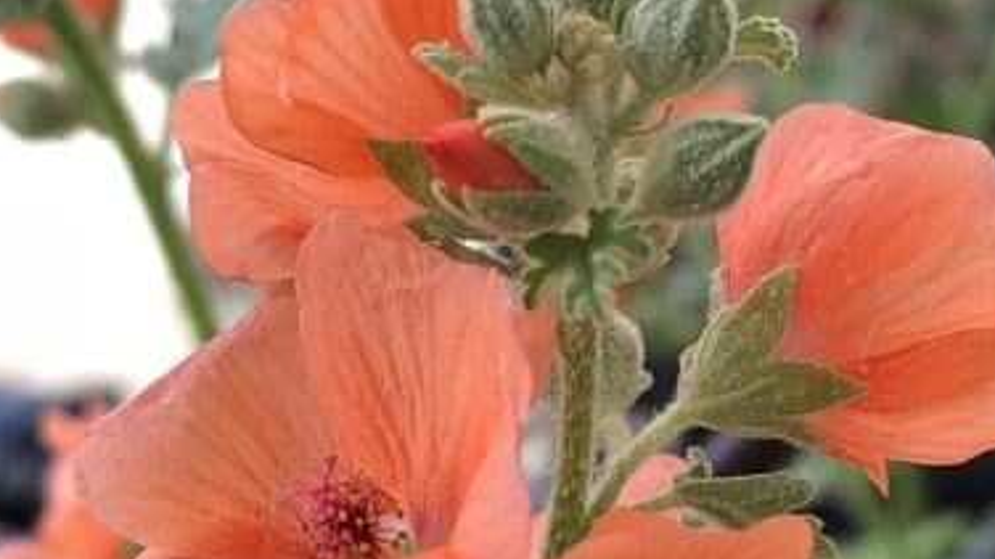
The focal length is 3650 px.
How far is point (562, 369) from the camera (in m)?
0.24
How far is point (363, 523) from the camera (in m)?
0.24
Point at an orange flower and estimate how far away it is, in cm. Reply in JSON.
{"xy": [313, 491], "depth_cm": 24.5}
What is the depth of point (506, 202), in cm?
22.8
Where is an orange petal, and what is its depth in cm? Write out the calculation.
Pixel: (411, 364)
Opposite edges: (350, 221), (451, 533)
Size in the image = sqrt((451 - 350)^2 + (533 - 221)^2) = 328 px
True size: about 2.1 cm
Distance = focal length * true size / size in the image = 3650 * 2.1 / 328 = 23.4 cm
